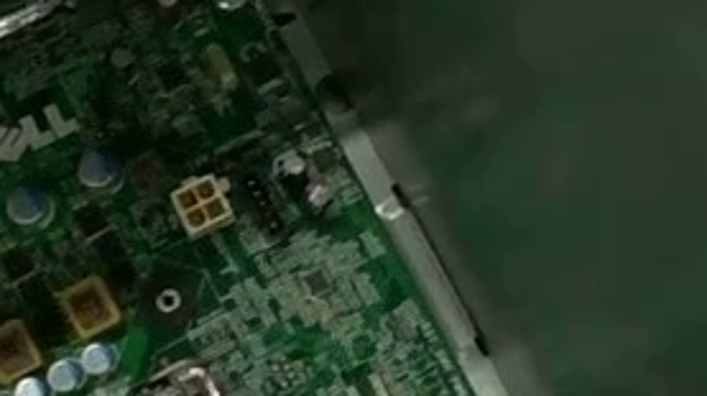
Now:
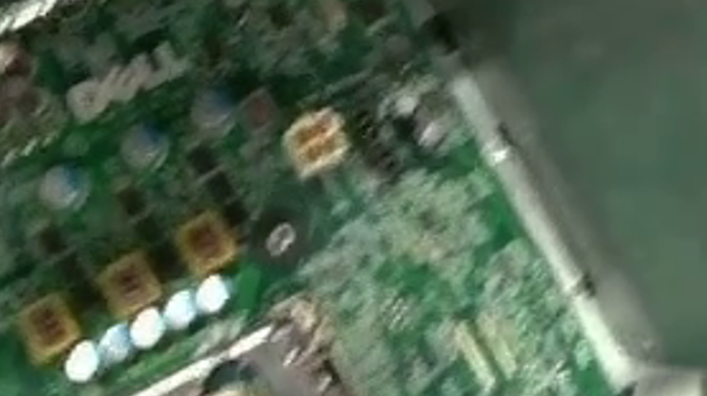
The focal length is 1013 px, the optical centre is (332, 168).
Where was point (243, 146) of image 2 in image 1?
[133, 205]
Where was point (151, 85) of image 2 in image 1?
[39, 145]
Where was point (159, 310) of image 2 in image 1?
[40, 377]
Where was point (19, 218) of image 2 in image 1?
out of view
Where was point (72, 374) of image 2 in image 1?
out of view
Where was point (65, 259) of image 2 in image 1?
out of view
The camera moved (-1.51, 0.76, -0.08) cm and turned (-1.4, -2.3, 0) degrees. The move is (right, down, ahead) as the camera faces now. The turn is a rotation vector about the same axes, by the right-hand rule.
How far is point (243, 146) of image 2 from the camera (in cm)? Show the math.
Match in image 1: (133, 205)
Lens distortion: small
With the camera's turn undone = (133, 205) rotated by (1.4, 2.3, 0) degrees = (175, 180)
Disparity in x = 175 - 243 = -68 px
Pixels from centre = 175 - 332 = -157 px
Depth = (focal length × move right - pixels from centre × move ahead) / disparity = (1013 × (-1.51) - (-157) × (-0.08)) / (-68) = (-1529.63 - 12.56) / (-68) = -1542.19 / (-68) = 22.7 cm
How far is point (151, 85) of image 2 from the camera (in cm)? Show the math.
Match in image 1: (39, 145)
Lens distortion: small
With the camera's turn undone = (39, 145) rotated by (1.4, 2.3, 0) degrees = (82, 121)
Disparity in x = 82 - 151 = -69 px
Pixels from centre = 82 - 332 = -250 px
Depth = (focal length × move right - pixels from centre × move ahead) / disparity = (1013 × (-1.51) - (-250) × (-0.08)) / (-69) = (-1529.63 - 20) / (-69) = -1549.63 / (-69) = 22.5 cm
